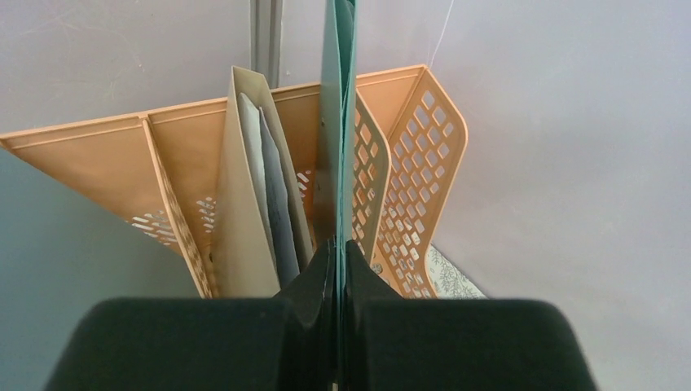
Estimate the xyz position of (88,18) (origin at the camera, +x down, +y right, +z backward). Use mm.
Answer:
(-162, -232, -311)

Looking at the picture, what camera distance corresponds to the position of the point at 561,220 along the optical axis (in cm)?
35.8

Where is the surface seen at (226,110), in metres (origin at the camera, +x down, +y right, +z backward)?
(-0.063, -0.085, -0.247)

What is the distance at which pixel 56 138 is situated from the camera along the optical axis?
0.720ft

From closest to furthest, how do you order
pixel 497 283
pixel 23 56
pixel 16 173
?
pixel 16 173
pixel 23 56
pixel 497 283

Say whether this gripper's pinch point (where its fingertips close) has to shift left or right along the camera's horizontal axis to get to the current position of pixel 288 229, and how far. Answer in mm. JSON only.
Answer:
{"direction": "left", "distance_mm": 34}

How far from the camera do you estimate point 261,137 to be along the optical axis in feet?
0.728

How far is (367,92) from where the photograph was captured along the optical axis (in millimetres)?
326

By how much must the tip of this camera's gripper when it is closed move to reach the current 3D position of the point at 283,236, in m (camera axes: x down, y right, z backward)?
(0.004, -0.037, -0.065)

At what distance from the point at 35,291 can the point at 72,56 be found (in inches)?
9.39

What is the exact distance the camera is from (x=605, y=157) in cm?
29.3

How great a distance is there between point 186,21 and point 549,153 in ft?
1.325

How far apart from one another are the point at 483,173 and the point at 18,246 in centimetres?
39.3

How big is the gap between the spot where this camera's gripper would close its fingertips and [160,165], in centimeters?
17.1

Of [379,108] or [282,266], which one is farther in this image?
[379,108]

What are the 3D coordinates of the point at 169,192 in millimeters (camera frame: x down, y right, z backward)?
(-5, -126, -248)

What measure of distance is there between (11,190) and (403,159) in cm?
32.4

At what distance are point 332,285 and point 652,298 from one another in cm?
39.9

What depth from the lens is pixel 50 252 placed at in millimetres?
211

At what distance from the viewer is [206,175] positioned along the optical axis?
0.319 meters

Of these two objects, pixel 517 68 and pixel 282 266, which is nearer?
pixel 282 266

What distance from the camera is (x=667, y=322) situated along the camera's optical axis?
1.132 ft

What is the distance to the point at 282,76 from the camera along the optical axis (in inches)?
21.20

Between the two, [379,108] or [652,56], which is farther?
[379,108]

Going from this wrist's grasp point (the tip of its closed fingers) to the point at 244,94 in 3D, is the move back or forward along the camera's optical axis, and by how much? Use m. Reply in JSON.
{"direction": "forward", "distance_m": 0.076}

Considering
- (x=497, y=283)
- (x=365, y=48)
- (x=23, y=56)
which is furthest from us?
(x=497, y=283)

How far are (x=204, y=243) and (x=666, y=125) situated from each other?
1.415 ft
